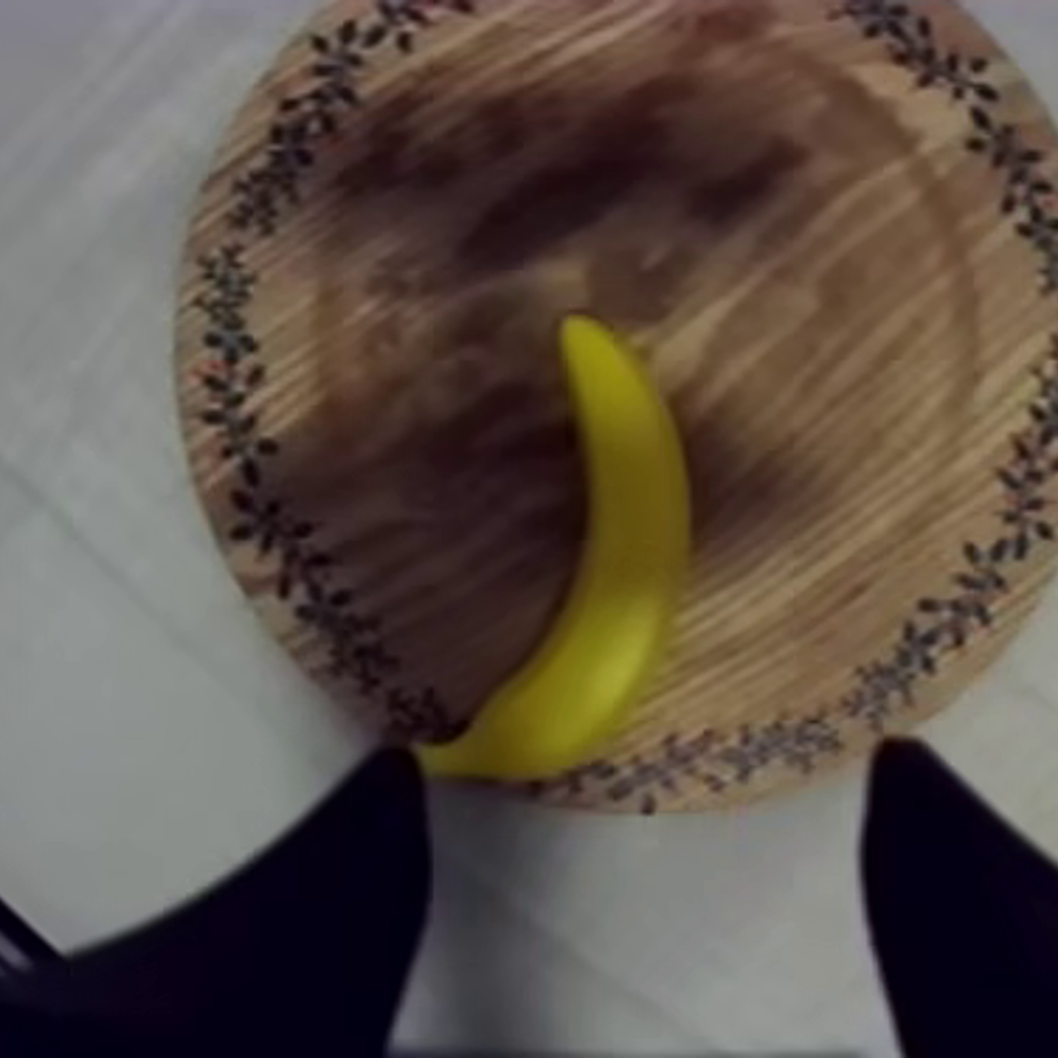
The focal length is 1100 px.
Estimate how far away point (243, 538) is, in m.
0.322
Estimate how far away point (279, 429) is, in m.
0.323
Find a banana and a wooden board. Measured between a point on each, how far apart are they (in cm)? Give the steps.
Banana: at (555, 710), depth ≈ 30.9 cm
Wooden board: at (752, 175), depth ≈ 33.6 cm
Difference in the image plane ≈ 17.5 cm
Depth difference = 33.6 − 30.9 = 2.7 cm
Straight-line distance = √(difference in the image plane² + depth difference²) = √(17.5² + 2.7²) = 17.7 cm
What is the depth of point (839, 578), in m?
0.347
